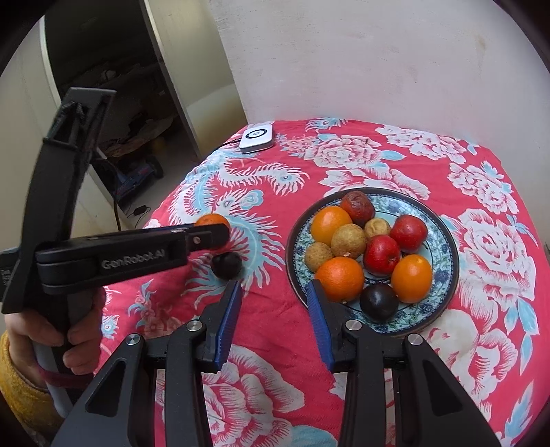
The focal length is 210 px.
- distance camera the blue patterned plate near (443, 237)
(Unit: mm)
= 143
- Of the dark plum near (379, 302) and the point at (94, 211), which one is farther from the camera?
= point at (94, 211)
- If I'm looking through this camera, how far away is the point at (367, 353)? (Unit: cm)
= 6.1
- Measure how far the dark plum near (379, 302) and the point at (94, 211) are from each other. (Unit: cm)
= 123.3
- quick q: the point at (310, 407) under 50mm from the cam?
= No.
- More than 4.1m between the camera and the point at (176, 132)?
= No.
